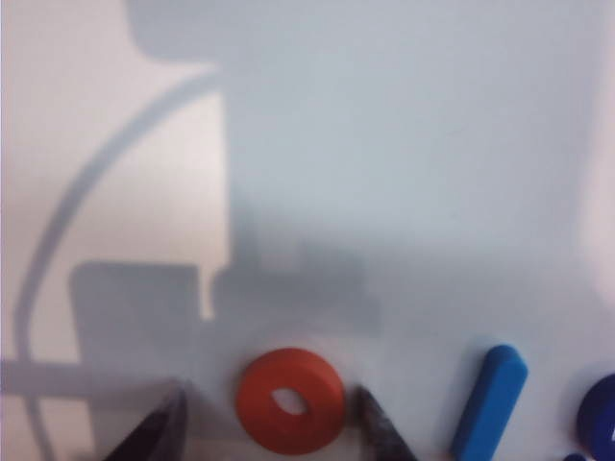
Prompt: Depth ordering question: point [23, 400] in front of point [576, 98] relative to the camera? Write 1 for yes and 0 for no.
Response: 0

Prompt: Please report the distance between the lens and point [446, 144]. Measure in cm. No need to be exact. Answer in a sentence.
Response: The camera sees point [446, 144] at a depth of 8 cm.

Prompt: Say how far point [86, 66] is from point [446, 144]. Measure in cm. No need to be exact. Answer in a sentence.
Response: The estimated distance from point [446, 144] to point [86, 66] is 7 cm.

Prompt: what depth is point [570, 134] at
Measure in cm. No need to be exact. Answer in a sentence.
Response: Along the camera's viewing axis, point [570, 134] is 8 cm out.

